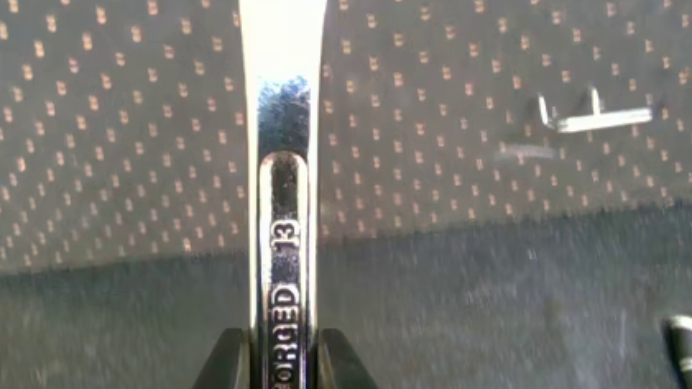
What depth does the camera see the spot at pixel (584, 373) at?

14 in

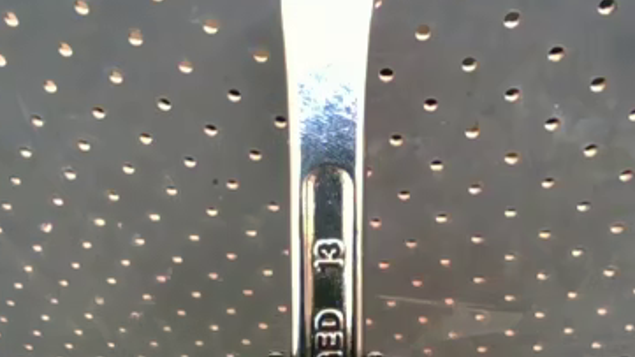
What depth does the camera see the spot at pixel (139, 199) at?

9 in

